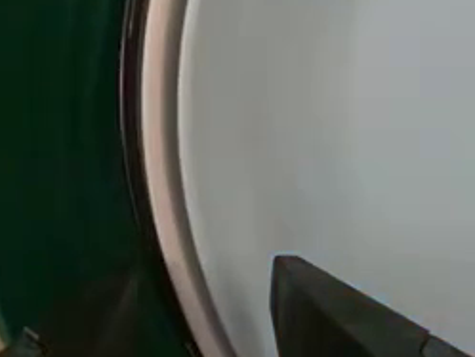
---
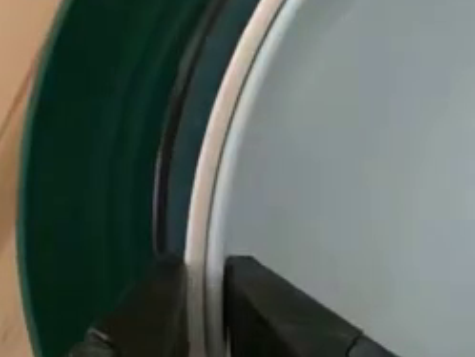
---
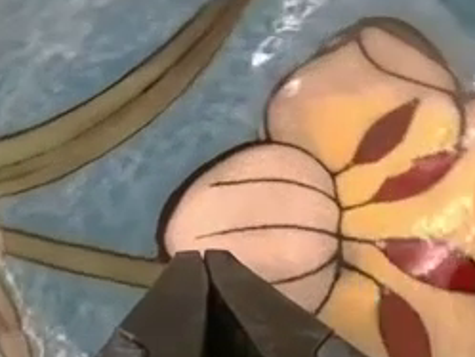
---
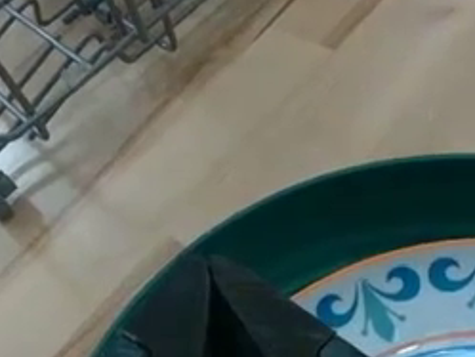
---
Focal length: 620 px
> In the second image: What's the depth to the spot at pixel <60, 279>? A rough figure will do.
approximately 6 in
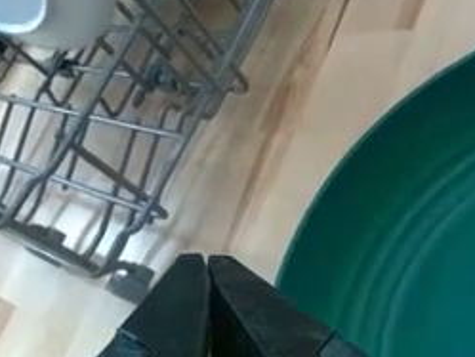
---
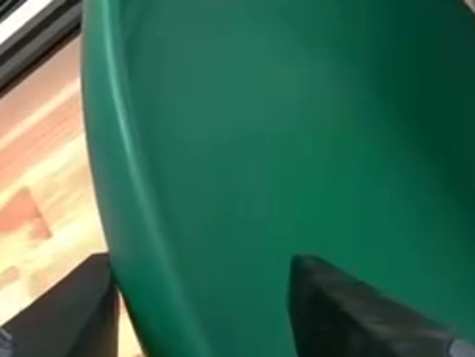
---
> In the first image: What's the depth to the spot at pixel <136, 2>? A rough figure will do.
approximately 5 in
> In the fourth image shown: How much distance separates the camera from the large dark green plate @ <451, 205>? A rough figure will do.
approximately 9 in
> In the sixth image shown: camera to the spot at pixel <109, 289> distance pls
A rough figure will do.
approximately 3 in
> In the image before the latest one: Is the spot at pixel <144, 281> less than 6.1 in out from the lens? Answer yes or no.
no
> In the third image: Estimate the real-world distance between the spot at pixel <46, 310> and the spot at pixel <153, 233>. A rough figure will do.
approximately 1 in
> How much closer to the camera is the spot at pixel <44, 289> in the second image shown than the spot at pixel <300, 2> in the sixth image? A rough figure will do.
2 in
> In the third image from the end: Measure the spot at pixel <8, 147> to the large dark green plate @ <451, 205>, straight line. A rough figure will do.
approximately 9 in
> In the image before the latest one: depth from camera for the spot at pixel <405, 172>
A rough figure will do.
approximately 10 in
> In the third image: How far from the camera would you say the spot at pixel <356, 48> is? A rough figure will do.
approximately 6 in
